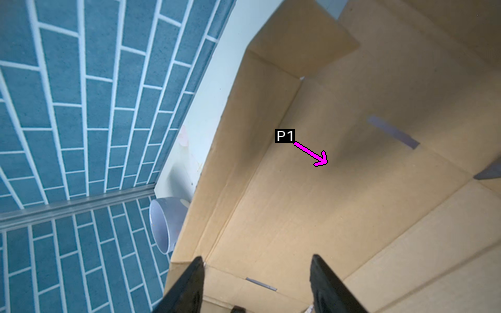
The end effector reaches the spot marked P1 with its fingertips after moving 51 millimeters to the right, 33 millimeters up and 48 millimeters forward.
